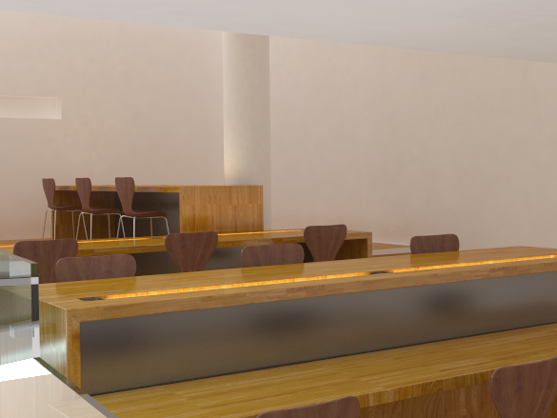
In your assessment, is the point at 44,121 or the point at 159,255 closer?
the point at 159,255

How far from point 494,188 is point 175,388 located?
485 cm

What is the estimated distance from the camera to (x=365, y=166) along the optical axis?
8724 mm

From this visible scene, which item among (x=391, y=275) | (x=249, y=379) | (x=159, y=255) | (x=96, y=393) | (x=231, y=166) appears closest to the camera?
(x=96, y=393)

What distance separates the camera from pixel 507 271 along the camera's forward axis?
411 cm

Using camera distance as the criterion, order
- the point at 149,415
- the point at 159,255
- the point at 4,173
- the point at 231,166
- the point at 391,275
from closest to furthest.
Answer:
the point at 149,415 < the point at 391,275 < the point at 159,255 < the point at 231,166 < the point at 4,173

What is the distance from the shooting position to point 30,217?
31.7 feet

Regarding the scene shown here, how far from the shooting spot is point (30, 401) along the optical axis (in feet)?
9.42

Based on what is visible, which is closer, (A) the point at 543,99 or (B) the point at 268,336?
(B) the point at 268,336

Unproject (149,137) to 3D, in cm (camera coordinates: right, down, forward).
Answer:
(-161, -89, 1046)

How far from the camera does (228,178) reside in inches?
299

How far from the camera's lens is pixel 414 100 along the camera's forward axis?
808cm

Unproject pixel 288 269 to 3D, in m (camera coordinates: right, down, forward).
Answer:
(0.05, 0.29, 4.05)

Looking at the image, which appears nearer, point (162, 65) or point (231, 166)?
point (231, 166)

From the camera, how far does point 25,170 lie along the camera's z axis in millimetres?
9618

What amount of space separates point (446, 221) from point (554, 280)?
137 inches

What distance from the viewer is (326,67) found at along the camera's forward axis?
9231mm

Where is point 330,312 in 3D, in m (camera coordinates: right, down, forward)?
(0.22, 0.43, 3.54)

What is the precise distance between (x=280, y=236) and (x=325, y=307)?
2.81 metres

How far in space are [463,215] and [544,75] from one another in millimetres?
1460

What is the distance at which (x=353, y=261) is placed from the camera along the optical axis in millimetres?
4427

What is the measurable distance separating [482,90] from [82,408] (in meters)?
5.77

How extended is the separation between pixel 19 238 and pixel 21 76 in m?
1.84
